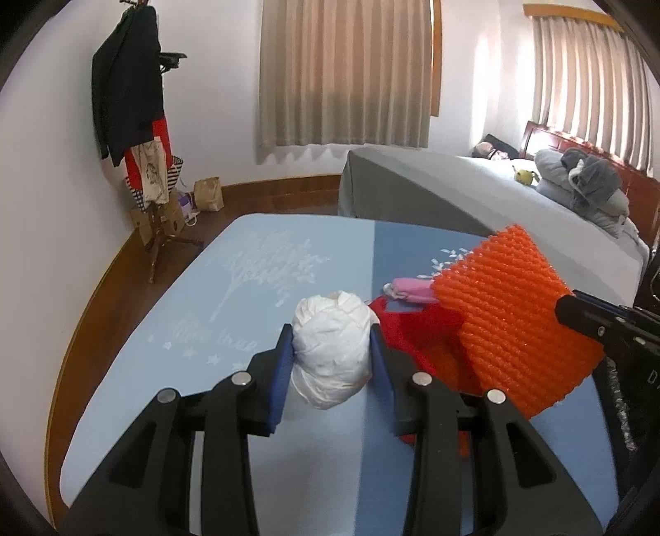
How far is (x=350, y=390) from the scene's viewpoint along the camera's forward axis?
108mm

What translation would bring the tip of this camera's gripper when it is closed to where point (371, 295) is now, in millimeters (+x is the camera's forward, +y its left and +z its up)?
(171, -46, 6)

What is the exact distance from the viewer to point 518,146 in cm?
206.1

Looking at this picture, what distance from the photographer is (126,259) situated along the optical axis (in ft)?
3.657

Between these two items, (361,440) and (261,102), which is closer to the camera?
(361,440)

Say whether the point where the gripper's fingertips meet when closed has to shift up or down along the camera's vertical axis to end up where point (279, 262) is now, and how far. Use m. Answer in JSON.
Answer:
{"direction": "up", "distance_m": 0.047}

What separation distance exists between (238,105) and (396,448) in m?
2.098

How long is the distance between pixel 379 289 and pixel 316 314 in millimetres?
210

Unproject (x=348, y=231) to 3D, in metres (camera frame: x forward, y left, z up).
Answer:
(0.427, -0.026, 0.067)

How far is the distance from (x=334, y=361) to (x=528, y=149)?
3.104 metres

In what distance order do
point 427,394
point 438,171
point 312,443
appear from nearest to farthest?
point 427,394
point 312,443
point 438,171

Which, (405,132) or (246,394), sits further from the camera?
(405,132)

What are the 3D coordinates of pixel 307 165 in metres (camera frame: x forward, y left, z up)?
(2.019, 0.221, 0.899)

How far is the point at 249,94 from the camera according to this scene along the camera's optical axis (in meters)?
1.497

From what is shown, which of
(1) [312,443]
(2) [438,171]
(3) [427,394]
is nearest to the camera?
(3) [427,394]

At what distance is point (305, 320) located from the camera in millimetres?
111

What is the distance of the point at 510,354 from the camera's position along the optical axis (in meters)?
0.134

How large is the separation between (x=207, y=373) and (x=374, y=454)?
163 millimetres

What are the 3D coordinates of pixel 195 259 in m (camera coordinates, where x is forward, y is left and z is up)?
(0.356, 0.215, 0.018)

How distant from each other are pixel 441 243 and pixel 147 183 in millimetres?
1257

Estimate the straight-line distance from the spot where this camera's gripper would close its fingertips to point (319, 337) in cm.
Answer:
2.5

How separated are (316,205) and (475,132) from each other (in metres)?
2.127

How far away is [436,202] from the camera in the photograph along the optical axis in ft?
2.940

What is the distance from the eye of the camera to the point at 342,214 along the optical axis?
1696 millimetres

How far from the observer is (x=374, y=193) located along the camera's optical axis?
1.357 m

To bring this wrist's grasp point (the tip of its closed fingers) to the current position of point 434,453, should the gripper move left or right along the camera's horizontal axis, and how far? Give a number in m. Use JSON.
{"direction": "right", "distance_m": 0.025}

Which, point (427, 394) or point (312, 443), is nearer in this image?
point (427, 394)
